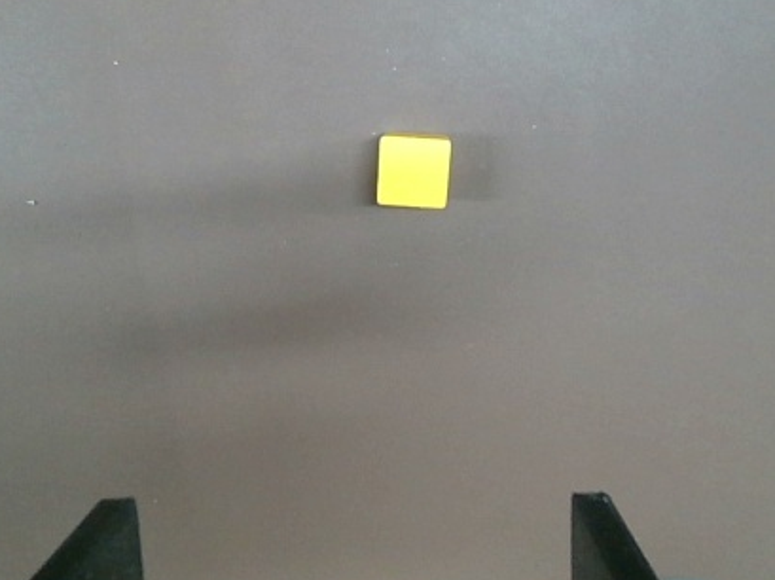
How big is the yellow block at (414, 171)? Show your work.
Actual size: about 5.2 cm
Edges: (414, 135), (414, 207)
Apparent size = 207 - 135 = 72 px
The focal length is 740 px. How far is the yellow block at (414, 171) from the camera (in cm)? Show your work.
Distance from the camera = focal length * actual size / apparent size = 740 * 5.2 / 72 = 53.4 cm
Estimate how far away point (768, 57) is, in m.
0.541
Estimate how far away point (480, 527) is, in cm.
63.5
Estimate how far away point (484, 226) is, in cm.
57.7
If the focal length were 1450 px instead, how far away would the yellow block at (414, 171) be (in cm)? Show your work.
Distance from the camera = focal length * actual size / apparent size = 1450 * 5.2 / 72 = 104.7 cm
